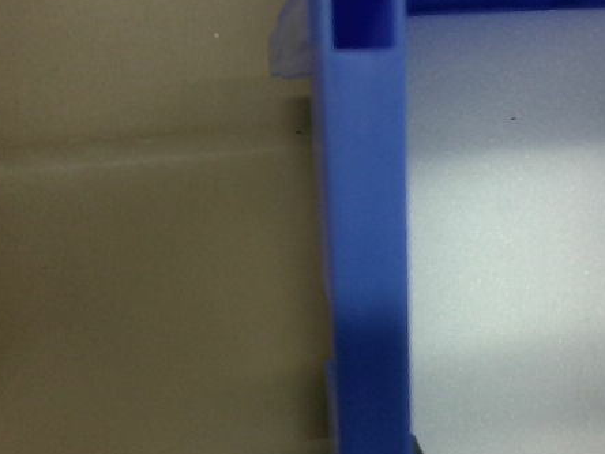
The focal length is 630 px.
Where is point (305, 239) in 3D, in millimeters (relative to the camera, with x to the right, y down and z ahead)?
(1, 5, 258)

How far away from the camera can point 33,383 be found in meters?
0.262

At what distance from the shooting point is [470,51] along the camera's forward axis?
0.677 ft

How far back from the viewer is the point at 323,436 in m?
0.274

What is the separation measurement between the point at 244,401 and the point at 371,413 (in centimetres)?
17.8

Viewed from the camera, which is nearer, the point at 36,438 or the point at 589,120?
the point at 589,120

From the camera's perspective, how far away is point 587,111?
0.211 metres

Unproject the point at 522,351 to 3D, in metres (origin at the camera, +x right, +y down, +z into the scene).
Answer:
(0.082, 0.046, 0.230)

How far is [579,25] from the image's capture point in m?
0.206

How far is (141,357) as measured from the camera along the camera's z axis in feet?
0.862

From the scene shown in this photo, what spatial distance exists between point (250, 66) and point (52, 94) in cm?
7.5

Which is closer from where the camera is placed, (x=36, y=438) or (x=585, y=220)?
(x=585, y=220)

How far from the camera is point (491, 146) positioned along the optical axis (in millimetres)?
213

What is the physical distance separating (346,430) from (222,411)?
0.179 meters

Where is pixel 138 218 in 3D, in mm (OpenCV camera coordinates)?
(-65, -3, 252)

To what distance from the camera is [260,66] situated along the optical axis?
9.67 inches

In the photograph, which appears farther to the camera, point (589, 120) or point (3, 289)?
point (3, 289)

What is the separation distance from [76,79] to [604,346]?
22.2cm

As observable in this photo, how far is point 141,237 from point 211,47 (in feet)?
0.260

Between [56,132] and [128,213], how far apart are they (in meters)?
0.040

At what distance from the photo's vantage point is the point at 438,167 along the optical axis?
0.701 ft
